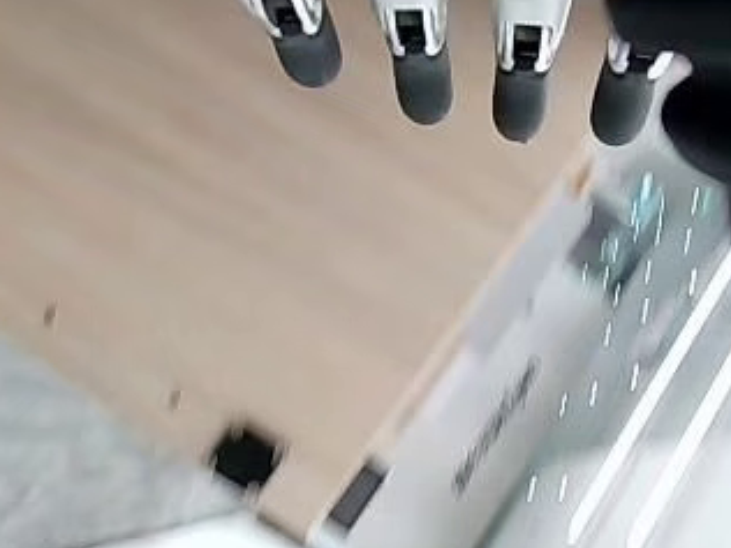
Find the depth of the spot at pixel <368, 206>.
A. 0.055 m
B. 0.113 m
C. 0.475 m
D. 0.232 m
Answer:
C.
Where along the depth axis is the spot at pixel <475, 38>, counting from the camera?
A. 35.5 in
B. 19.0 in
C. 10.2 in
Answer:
B.
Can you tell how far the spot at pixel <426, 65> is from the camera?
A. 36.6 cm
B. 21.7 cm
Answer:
B.
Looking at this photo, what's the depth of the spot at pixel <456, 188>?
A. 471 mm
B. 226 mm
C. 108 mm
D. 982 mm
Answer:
A.
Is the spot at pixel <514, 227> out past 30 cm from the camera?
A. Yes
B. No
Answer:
A.
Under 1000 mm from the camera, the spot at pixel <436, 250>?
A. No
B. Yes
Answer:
B.
